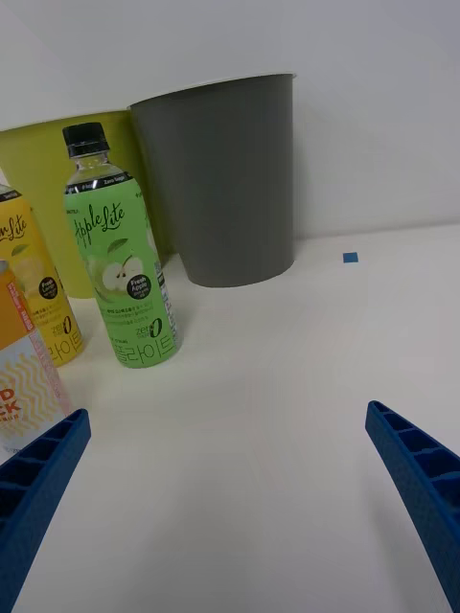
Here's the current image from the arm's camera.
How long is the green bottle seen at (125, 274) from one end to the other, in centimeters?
20.4
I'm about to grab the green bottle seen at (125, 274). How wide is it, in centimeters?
6.0
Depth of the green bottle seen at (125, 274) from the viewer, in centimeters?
30.6
